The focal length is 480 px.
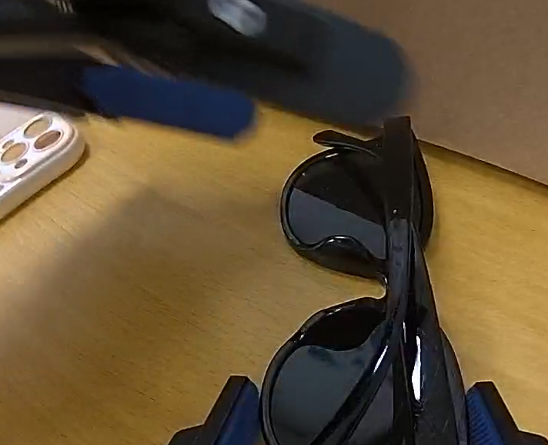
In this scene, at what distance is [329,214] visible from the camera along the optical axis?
0.166m

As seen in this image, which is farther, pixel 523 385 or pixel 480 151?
pixel 480 151

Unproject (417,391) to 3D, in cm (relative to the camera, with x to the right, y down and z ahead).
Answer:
(3.2, 3.8, 9.9)

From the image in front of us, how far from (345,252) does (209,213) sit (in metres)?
0.058

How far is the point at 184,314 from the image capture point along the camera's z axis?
152mm

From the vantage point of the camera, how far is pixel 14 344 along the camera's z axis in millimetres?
152

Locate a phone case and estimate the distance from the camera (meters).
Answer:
[6, 160], 0.213 meters

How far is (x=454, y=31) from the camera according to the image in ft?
0.472

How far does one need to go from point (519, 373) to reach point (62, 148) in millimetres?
215

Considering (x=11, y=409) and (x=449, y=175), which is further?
(x=449, y=175)

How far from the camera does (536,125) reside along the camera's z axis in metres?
0.148

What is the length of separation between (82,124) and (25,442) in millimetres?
174

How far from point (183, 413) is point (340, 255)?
0.071m

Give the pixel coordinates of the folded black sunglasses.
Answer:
(372, 322)

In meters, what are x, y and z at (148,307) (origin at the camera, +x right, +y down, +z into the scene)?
(-0.043, 0.028, 0.156)

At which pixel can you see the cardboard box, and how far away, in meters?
(510,68), 0.140 meters

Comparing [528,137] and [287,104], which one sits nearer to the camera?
[287,104]

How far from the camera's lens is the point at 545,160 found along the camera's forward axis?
0.509ft

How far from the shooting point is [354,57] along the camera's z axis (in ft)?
0.263

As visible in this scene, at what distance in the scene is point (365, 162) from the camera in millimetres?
177
